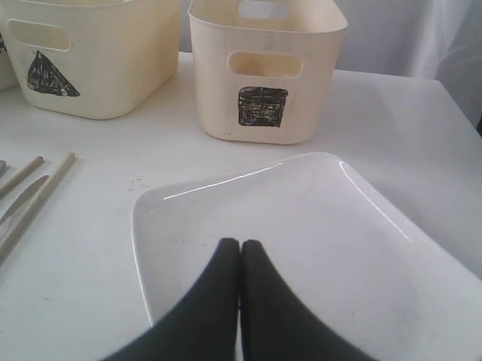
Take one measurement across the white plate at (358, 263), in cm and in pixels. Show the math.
Actual size: about 29.8 cm
Edge pixels: (133, 218), (475, 277)
Apparent size = sqrt((475 - 133)^2 + (277 - 218)^2) = 347 px
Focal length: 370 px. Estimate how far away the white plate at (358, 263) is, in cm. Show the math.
Distance from the camera = focal length * actual size / apparent size = 370 * 29.8 / 347 = 31.8 cm
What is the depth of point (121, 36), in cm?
43.9
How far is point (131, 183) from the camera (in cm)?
40.0
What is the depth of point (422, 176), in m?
0.436
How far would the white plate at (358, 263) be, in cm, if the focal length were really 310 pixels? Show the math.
Distance from the camera = focal length * actual size / apparent size = 310 * 29.8 / 347 = 26.6 cm
